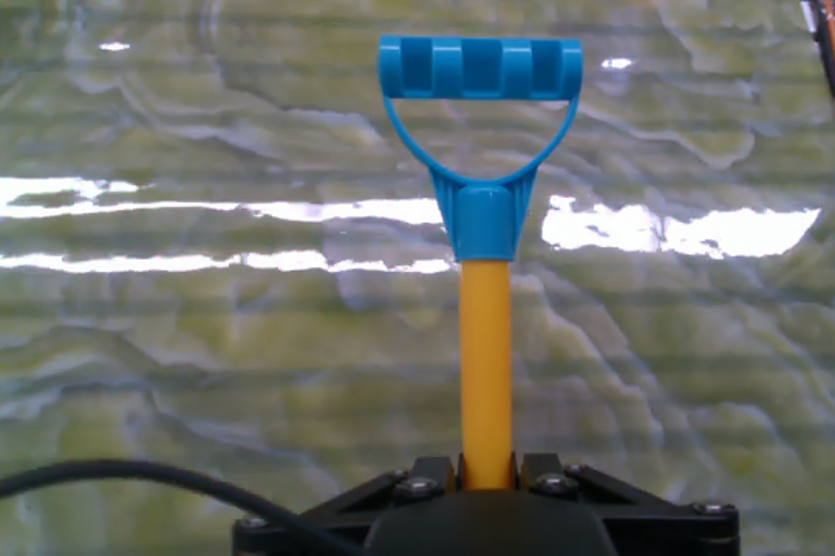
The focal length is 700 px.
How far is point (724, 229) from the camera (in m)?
0.418
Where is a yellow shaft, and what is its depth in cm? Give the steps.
Pixel: (486, 306)
Edges: (461, 375), (510, 374)
Span in the image = √((510 − 461)² + (375 − 374)²) = 49 px
Actual span ≈ 1.1 cm
Distance from the camera = focal length × actual span ÷ span in the image = 700 × 1.1 ÷ 49 = 15.7 cm
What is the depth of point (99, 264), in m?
0.365
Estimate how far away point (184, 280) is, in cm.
36.7
